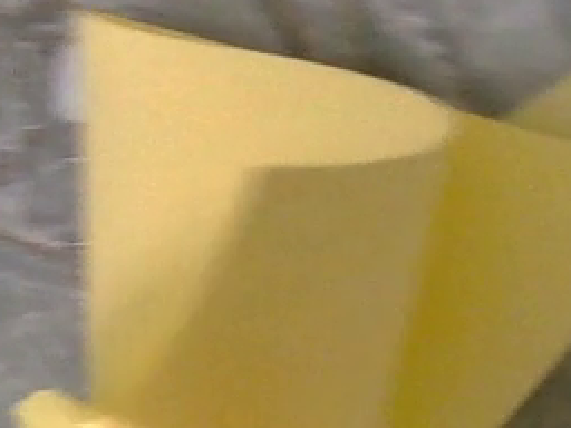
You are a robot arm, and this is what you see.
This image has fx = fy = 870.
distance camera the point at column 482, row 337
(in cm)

Close to 9.5 cm.

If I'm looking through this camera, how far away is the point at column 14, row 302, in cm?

Close to 16.4 cm.

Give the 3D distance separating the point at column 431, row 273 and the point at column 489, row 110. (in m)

It comes to 0.018 m.

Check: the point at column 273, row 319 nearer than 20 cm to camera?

Yes.

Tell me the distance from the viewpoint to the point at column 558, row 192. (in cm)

Its depth is about 8.7 cm.

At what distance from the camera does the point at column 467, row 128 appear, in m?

Estimated at 0.092 m.

